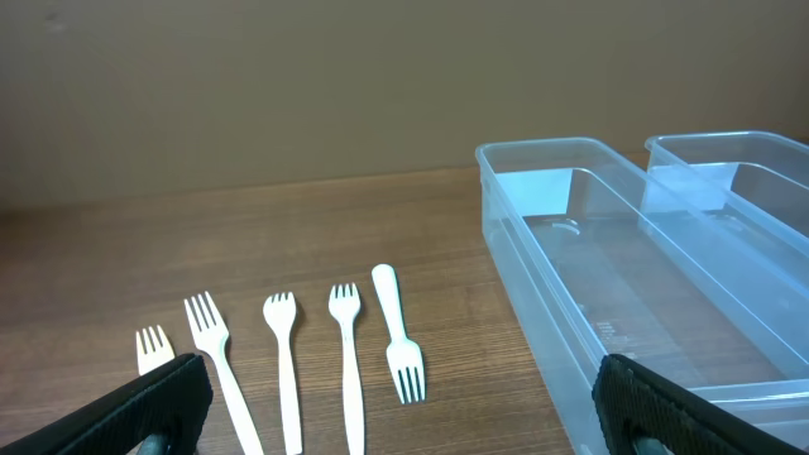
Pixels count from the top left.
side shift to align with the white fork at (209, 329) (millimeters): left by 171
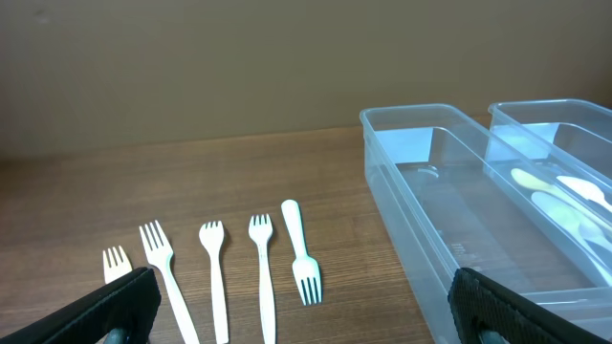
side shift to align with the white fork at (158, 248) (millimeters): left by 171
